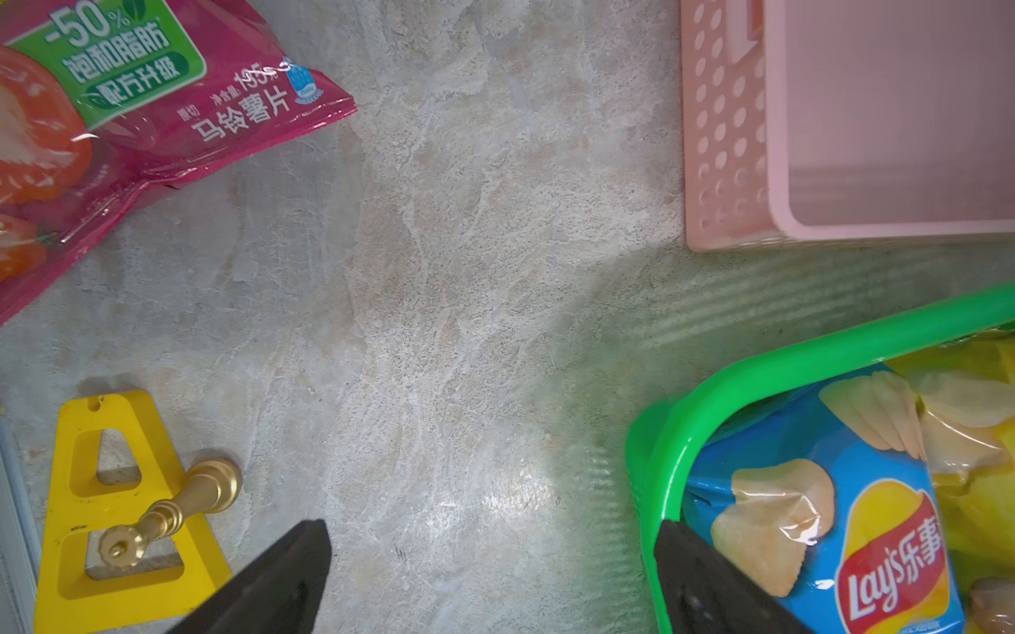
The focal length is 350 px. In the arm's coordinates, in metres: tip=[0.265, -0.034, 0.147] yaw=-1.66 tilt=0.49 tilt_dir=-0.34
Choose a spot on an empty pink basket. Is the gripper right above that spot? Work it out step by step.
Empty pink basket: pixel (725, 165)
Where the gripper would land: (469, 412)
Gap right in the picture ~ 0.141 m
Gap up in the picture ~ 0.134 m
Picture right, in the arm's axes = (cos(yaw), sin(yaw)) = (cos(-1.66), sin(-1.66)) = (-0.089, -0.996)
Picture up, in the arm's axes = (-sin(yaw), cos(yaw)) = (0.996, -0.089)
Move = gap right * picture right + gap up * picture up = 0.141 * (-0.089, -0.996) + 0.134 * (0.996, -0.089) = (0.121, -0.152) m
New position = tip + move = (0.265, -0.034) + (0.121, -0.152) = (0.386, -0.186) m
Distance to move = sqrt(0.121**2 + (-0.152)**2) = 0.194 m
Lined up (within 0.02 m)? 0.194 >= 0.02, so no
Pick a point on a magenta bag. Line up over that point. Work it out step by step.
Magenta bag: pixel (137, 92)
Where the gripper would land: (469, 412)
Gap right in the picture ~ -0.144 m
Gap up in the picture ~ 0.147 m
Picture right, in the arm's axes = (cos(yaw), sin(yaw)) = (cos(-1.66), sin(-1.66)) = (-0.089, -0.996)
Picture up, in the arm's axes = (-sin(yaw), cos(yaw)) = (0.996, -0.089)
Move = gap right * picture right + gap up * picture up = -0.144 * (-0.089, -0.996) + 0.147 * (0.996, -0.089) = (0.159, 0.130) m
New position = tip + move = (0.265, -0.034) + (0.159, 0.130) = (0.424, 0.096) m
Distance to move = sqrt(0.159**2 + 0.130**2) = 0.205 m
Lined up before the move (within 0.02 m)? 0.205 >= 0.02, so no
